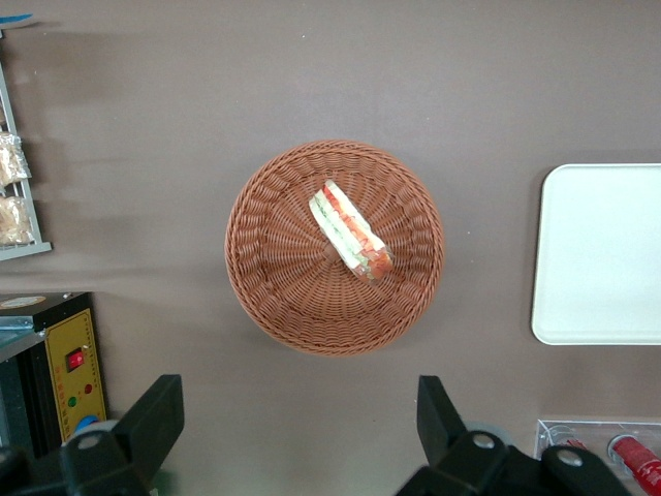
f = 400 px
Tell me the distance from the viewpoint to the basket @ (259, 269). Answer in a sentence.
Relative to the camera, the basket @ (259, 269) sits at a depth of 22.9 inches.

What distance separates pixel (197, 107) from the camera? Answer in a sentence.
The image puts pixel (197, 107) at a depth of 22.2 inches.

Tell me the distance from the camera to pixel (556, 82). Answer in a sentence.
Pixel (556, 82) appears at a camera distance of 21.3 inches.

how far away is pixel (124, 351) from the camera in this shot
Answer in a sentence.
The range from the camera to pixel (124, 351) is 24.9 inches.

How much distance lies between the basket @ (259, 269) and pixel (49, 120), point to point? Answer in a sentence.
The distance of the basket @ (259, 269) from pixel (49, 120) is about 14.6 inches.

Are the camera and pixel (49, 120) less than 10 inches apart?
nope

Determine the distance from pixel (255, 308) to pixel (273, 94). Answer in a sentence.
The actual distance between pixel (255, 308) and pixel (273, 94) is close to 11.8 inches.

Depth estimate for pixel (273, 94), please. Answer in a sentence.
Pixel (273, 94) is at a depth of 21.9 inches.

